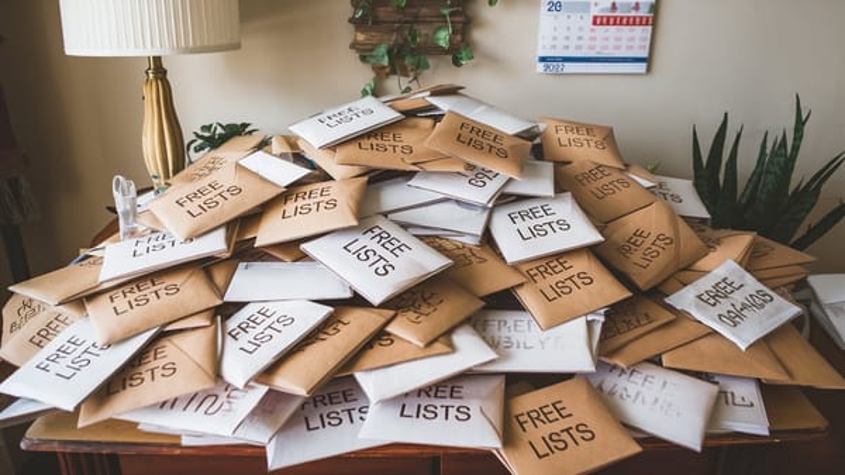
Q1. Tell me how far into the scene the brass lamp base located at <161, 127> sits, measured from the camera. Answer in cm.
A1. 138 cm

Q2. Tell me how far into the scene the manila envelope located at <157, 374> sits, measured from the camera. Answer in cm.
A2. 94 cm

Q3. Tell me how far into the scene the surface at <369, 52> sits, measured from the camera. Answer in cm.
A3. 154 cm

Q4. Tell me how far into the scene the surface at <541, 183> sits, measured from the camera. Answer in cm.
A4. 110 cm

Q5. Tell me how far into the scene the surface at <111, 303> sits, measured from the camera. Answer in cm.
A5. 100 cm

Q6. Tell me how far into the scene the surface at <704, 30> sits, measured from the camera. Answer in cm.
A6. 156 cm

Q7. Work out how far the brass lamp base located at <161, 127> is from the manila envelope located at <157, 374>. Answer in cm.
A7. 58 cm

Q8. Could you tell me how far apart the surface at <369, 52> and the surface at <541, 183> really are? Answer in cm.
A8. 59 cm

